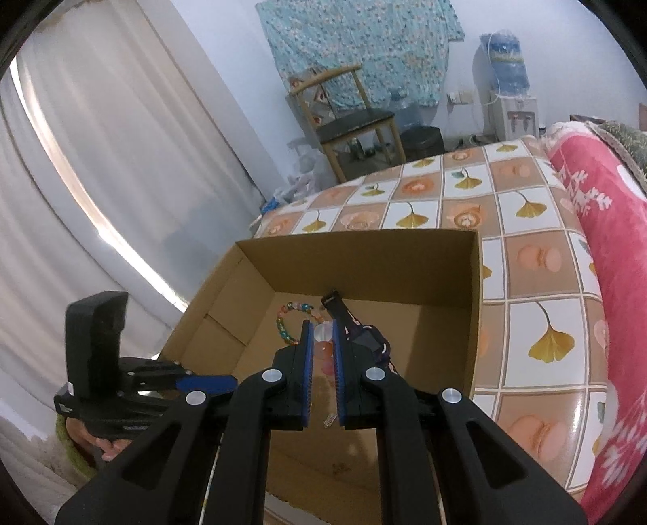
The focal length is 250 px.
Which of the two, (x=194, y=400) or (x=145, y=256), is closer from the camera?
(x=194, y=400)

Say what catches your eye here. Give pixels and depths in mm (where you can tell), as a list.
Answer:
- pink bead bracelet [323, 347]
- pink blanket [607, 225]
- wooden chair [356, 120]: 1118 mm
- white curtain [101, 181]
- open cardboard box [364, 263]: 253 mm
- water dispenser [509, 81]

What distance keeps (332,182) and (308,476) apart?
4.960ft

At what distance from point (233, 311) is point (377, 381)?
28.6 centimetres

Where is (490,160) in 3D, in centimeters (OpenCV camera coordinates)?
(31.9, -20.1, 35.7)

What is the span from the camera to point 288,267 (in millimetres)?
320

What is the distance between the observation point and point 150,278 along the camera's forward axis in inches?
43.84

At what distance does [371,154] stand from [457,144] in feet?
2.112

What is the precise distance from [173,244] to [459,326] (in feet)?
4.626

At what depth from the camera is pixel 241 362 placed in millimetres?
325

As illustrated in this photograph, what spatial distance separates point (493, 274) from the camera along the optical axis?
241 mm

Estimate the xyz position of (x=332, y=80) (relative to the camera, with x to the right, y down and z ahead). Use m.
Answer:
(0.077, -1.297, 1.374)

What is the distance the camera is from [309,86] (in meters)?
1.150

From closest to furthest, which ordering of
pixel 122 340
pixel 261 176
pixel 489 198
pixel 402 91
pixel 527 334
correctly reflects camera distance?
pixel 527 334
pixel 489 198
pixel 122 340
pixel 402 91
pixel 261 176

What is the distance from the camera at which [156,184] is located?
3.614 ft

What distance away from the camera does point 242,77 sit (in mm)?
1202

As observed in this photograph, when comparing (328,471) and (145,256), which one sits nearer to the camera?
(328,471)

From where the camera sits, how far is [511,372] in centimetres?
16.5
